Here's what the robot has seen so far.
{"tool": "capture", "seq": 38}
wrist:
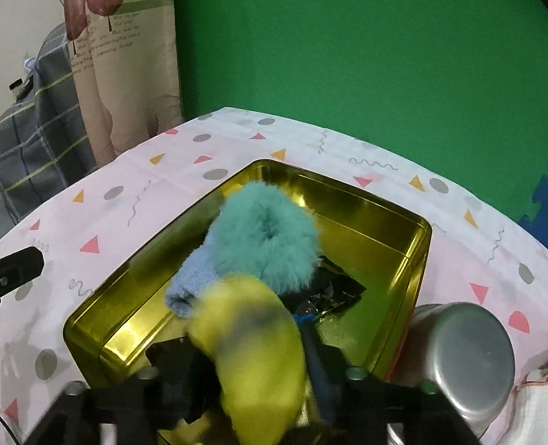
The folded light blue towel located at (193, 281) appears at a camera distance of 0.16m.
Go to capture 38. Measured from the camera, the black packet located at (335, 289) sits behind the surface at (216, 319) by 0.08m.
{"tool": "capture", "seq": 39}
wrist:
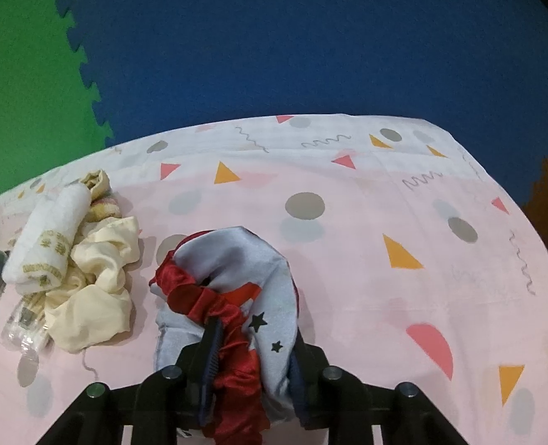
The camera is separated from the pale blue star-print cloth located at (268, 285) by 0.11m.
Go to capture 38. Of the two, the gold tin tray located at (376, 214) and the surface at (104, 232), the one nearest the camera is the gold tin tray located at (376, 214).
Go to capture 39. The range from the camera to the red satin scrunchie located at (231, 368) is 0.09m.
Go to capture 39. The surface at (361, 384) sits 0.07m from the camera.
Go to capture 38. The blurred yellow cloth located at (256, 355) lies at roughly 0.08m from the camera.
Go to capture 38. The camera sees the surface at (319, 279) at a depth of 0.17m.
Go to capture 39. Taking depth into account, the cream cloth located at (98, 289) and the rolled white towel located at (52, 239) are 0.04m apart.
